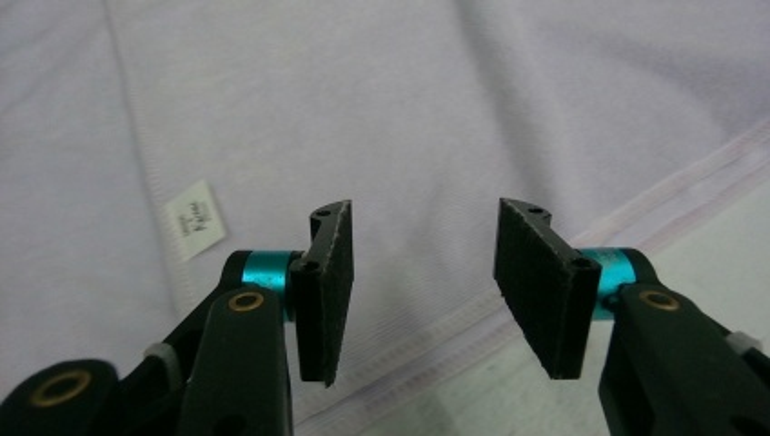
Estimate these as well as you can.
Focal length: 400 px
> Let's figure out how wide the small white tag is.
The physical width of the small white tag comes out to 1.7 cm.
